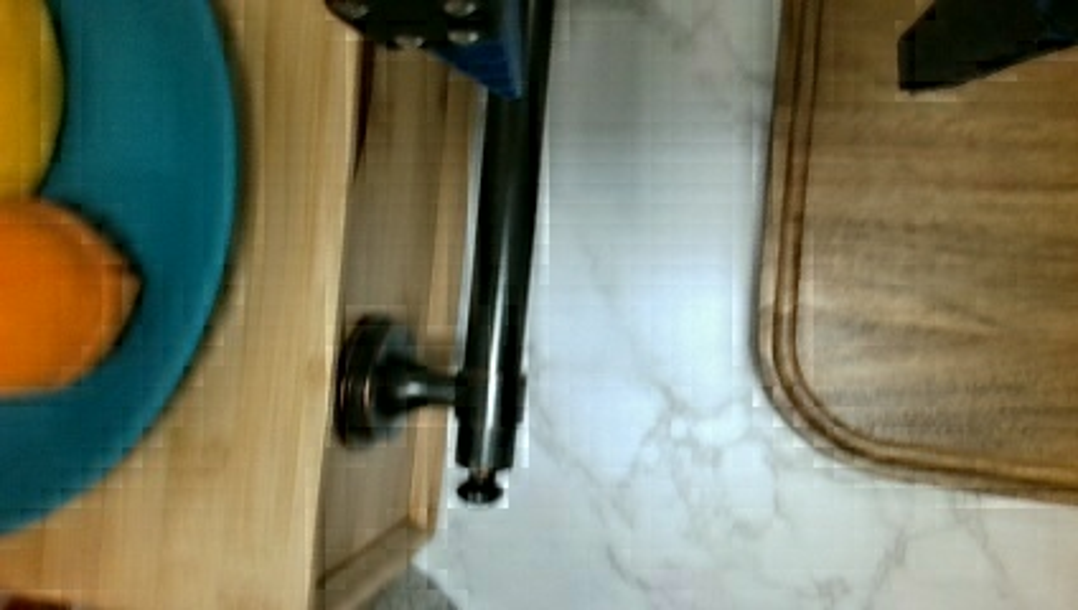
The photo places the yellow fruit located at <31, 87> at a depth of 23 centimeters.
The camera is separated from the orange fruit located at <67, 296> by 21 centimeters.
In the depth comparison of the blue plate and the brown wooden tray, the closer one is the blue plate.
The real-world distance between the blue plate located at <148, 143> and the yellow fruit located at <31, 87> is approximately 3 centimeters.
